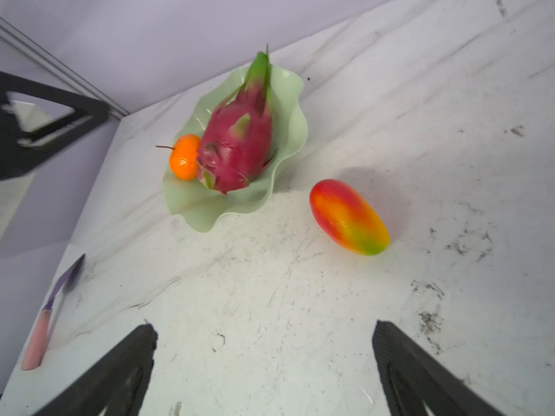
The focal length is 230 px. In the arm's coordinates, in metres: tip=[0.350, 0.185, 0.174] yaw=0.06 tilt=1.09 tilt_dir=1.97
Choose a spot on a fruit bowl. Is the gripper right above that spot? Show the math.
Fruit bowl: pixel (193, 201)
Where the gripper would land: (353, 339)
Offset right in the picture ≈ -0.175 m
Offset up in the picture ≈ 0.163 m
Picture right, in the arm's axes = (cos(yaw), sin(yaw)) = (cos(0.06), sin(0.06)) = (0.998, 0.060)
Picture up, in the arm's axes = (-sin(yaw), cos(yaw)) = (-0.060, 0.998)
Move = offset right × picture right + offset up × picture up = -0.175 × (0.998, 0.060) + 0.163 × (-0.060, 0.998) = (-0.184, 0.152) m
Goal = tip + move = (0.350, 0.185) + (-0.184, 0.152) = (0.166, 0.337) m
Length of the move = √((-0.184)² + 0.152²) = 0.239 m
Lined up (within 0.02 m)? 0.239 ≥ 0.02, so no
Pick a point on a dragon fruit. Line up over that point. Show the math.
Dragon fruit: pixel (234, 150)
Where the gripper would land: (353, 339)
Offset right in the picture ≈ -0.075 m
Offset up in the picture ≈ 0.176 m
Picture right, in the arm's axes = (cos(yaw), sin(yaw)) = (cos(0.06), sin(0.06)) = (0.998, 0.060)
Picture up, in the arm's axes = (-sin(yaw), cos(yaw)) = (-0.060, 0.998)
Move = offset right × picture right + offset up × picture up = -0.075 × (0.998, 0.060) + 0.176 × (-0.060, 0.998) = (-0.085, 0.171) m
Goal = tip + move = (0.350, 0.185) + (-0.085, 0.171) = (0.265, 0.356) m
Length of the move = √((-0.085)² + 0.171²) = 0.191 m
Already lined up (within 0.02 m)? 0.191 ≥ 0.02, so no
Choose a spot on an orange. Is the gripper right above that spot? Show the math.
Orange: pixel (183, 162)
Where the gripper would land: (353, 339)
Offset right in the picture ≈ -0.162 m
Offset up in the picture ≈ 0.199 m
Picture right, in the arm's axes = (cos(yaw), sin(yaw)) = (cos(0.06), sin(0.06)) = (0.998, 0.060)
Picture up, in the arm's axes = (-sin(yaw), cos(yaw)) = (-0.060, 0.998)
Move = offset right × picture right + offset up × picture up = -0.162 × (0.998, 0.060) + 0.199 × (-0.060, 0.998) = (-0.174, 0.189) m
Goal = tip + move = (0.350, 0.185) + (-0.174, 0.189) = (0.176, 0.374) m
Length of the move = √((-0.174)² + 0.189²) = 0.257 m
Lined up (within 0.02 m)? 0.257 ≥ 0.02, so no
